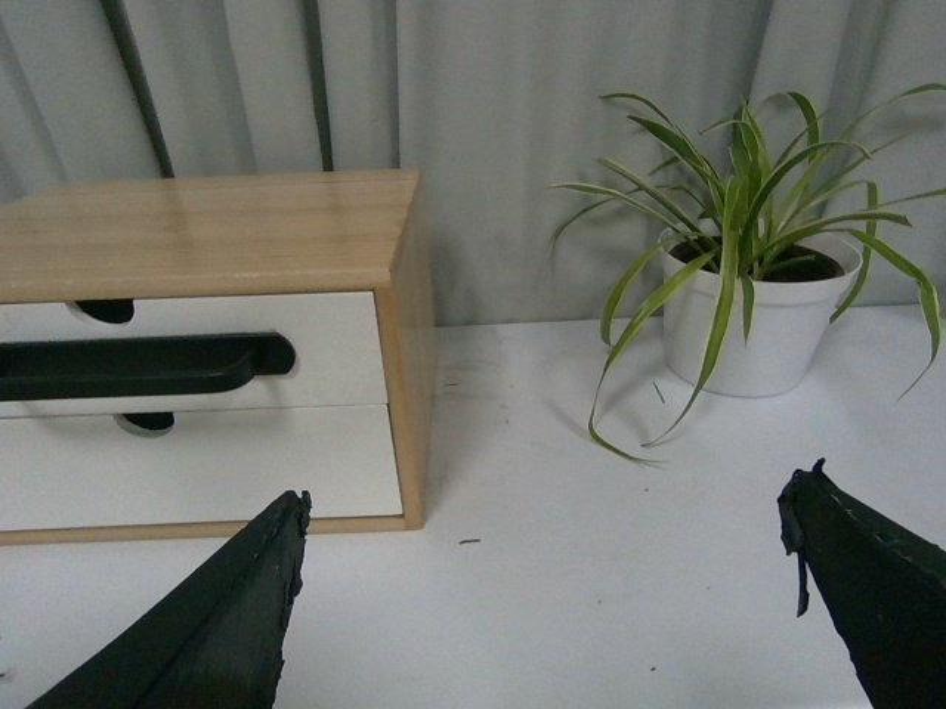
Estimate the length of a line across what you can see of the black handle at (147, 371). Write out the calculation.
Actual size ≈ 3.5 cm
Edge pixels: (146, 339), (148, 395)
Apparent size = sqrt((148 - 146)^2 + (395 - 339)^2) = 56 px
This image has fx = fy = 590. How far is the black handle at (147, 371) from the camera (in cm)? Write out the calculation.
Distance = focal length * actual size / apparent size = 590 * 3.5 / 56 = 36.9 cm
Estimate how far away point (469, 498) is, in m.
0.473
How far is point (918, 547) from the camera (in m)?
0.078
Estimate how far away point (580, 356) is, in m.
0.662
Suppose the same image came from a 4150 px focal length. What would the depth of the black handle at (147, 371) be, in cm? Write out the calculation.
Distance = focal length * actual size / apparent size = 4150 * 3.5 / 56 = 259.4 cm
